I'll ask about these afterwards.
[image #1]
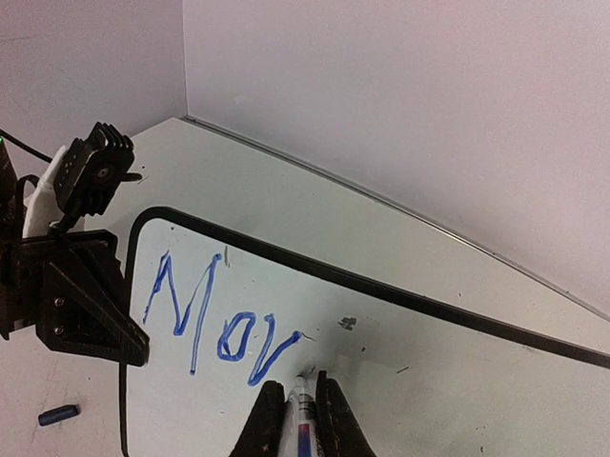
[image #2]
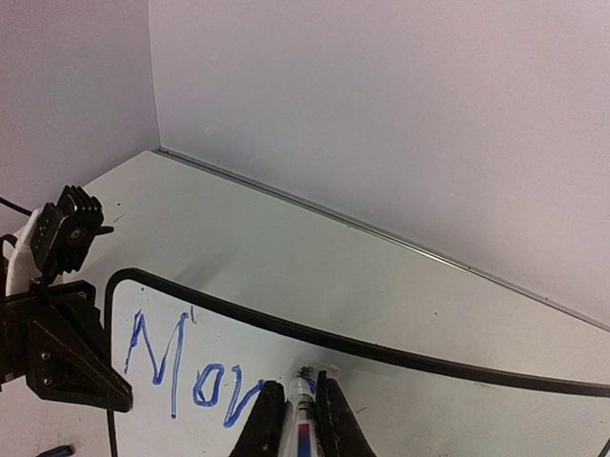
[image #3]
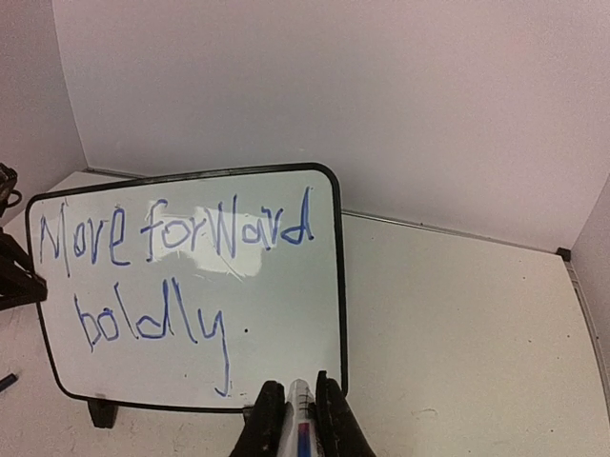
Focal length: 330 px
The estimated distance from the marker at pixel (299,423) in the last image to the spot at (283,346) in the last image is 20cm.
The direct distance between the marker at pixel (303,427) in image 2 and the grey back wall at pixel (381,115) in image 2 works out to 43cm.
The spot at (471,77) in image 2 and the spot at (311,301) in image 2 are 34cm apart.
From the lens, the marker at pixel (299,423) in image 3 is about 7cm away.
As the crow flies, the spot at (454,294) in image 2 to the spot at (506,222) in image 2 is 13cm.
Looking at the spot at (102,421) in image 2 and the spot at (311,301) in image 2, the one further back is the spot at (311,301) in image 2.
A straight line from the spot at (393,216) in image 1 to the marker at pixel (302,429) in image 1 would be 43cm long.
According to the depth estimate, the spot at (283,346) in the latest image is 26cm from the camera.
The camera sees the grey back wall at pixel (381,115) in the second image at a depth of 43cm.
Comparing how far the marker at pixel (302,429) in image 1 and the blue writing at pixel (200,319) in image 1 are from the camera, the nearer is the marker.
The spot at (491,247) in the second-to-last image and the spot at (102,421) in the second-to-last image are 55cm apart.
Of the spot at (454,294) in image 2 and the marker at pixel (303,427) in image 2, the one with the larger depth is the spot at (454,294) in image 2.
